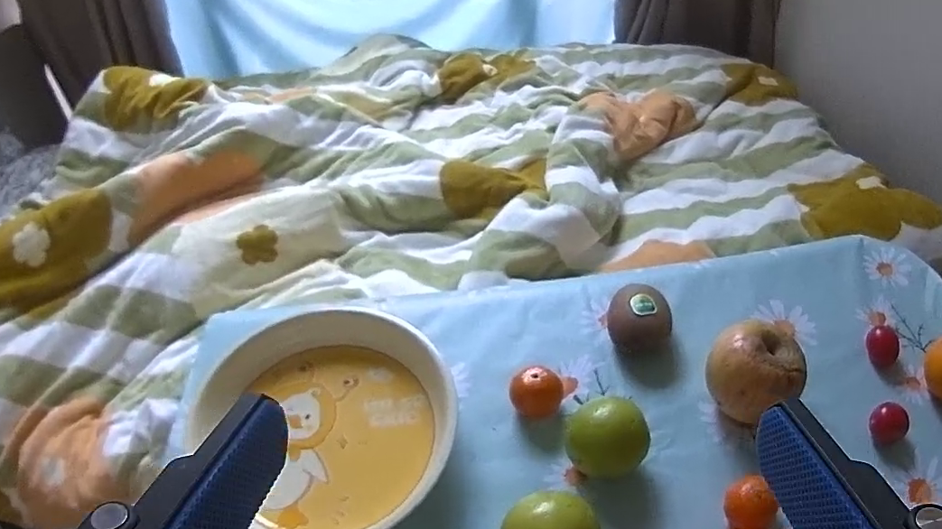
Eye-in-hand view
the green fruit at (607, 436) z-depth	32 centimeters
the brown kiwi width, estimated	5 centimeters
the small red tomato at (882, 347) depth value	38 centimeters
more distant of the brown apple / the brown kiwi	the brown kiwi
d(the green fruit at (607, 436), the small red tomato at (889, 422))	21 centimeters
